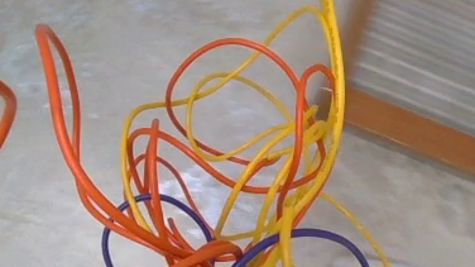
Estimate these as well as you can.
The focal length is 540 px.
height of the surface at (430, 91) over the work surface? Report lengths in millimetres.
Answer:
0
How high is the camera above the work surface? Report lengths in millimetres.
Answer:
318
